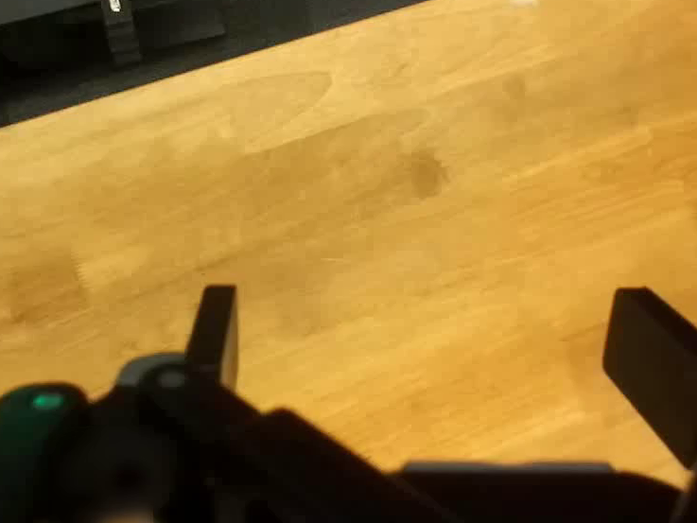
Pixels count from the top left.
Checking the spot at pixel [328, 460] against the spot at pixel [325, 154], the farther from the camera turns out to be the spot at pixel [325, 154].
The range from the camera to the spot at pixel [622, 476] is 4 in.
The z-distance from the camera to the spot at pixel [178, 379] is 4 in.
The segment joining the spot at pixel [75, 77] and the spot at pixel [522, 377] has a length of 37 in.
